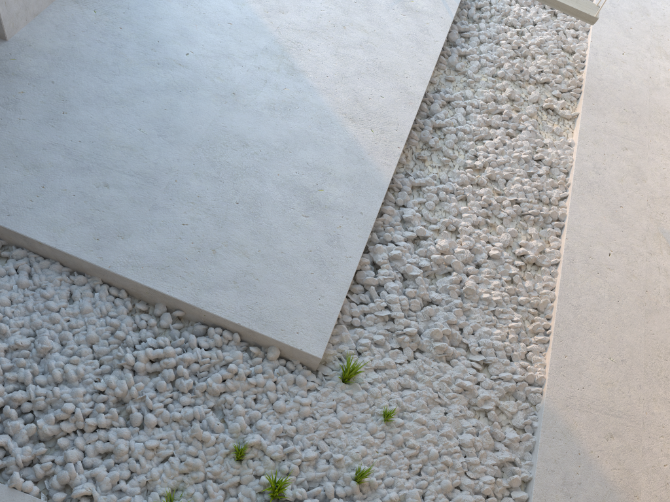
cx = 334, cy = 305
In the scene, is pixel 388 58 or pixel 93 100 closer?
pixel 93 100

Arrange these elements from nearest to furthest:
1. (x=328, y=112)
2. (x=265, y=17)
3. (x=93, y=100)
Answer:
1. (x=93, y=100)
2. (x=328, y=112)
3. (x=265, y=17)

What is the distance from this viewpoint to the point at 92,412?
1756mm

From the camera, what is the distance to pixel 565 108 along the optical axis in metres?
3.20

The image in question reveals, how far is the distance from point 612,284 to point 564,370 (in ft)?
1.83

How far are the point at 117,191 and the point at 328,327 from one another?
91 centimetres

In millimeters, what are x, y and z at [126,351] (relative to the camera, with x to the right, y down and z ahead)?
(-685, 151, 1900)

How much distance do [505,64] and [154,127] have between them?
2.01 m

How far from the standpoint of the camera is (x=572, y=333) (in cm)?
233

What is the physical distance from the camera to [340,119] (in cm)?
255

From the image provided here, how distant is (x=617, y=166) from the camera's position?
9.71 ft

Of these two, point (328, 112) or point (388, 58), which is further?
point (388, 58)

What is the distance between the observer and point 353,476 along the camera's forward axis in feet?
5.96

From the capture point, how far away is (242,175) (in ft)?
7.41

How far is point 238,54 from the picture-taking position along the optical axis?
8.56ft

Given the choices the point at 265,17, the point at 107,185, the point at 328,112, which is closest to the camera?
the point at 107,185

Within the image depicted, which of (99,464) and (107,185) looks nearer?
(99,464)

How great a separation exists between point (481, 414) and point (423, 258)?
671mm

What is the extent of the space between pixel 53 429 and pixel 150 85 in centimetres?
145

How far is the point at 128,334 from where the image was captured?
1918mm

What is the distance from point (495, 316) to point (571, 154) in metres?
1.17

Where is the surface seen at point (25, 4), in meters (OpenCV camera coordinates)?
(-1.25, -1.22, 2.34)

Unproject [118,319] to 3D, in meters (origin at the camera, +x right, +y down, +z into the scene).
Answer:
(-0.73, 0.05, 1.94)
